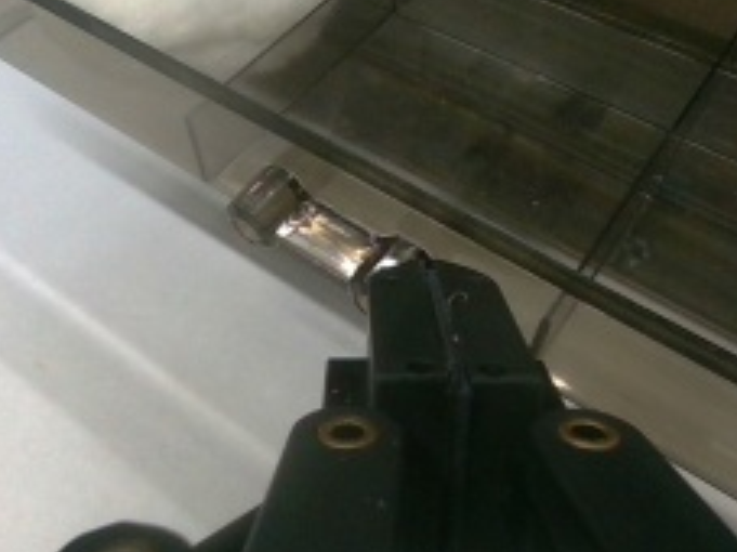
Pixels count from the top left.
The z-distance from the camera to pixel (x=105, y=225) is 21.7 centimetres.
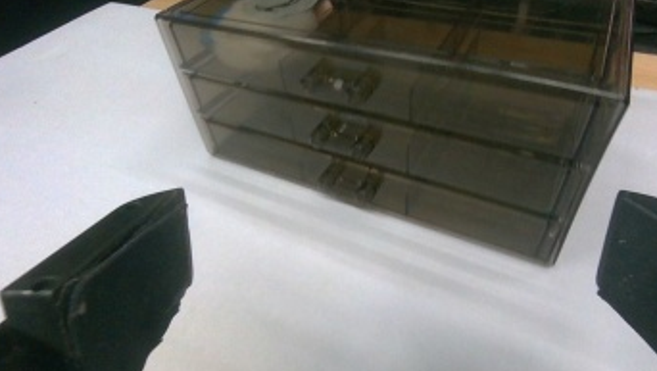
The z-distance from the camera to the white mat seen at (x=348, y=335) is 20.1 centimetres.
